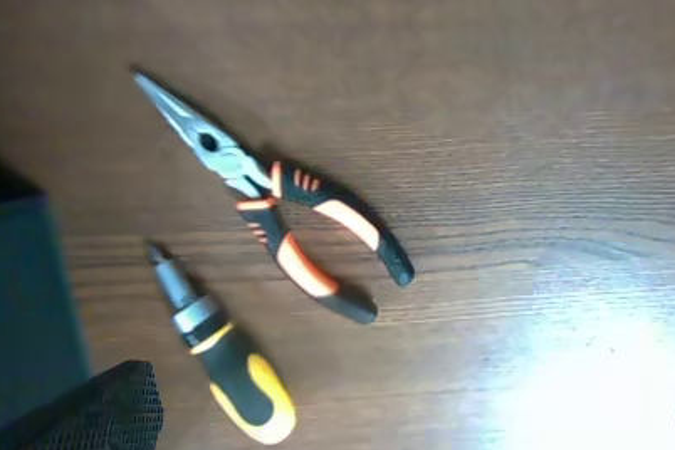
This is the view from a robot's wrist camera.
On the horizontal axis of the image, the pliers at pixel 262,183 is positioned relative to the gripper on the left.
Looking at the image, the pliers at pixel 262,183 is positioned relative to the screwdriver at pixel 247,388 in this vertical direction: up.
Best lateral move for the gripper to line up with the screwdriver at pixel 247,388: left.
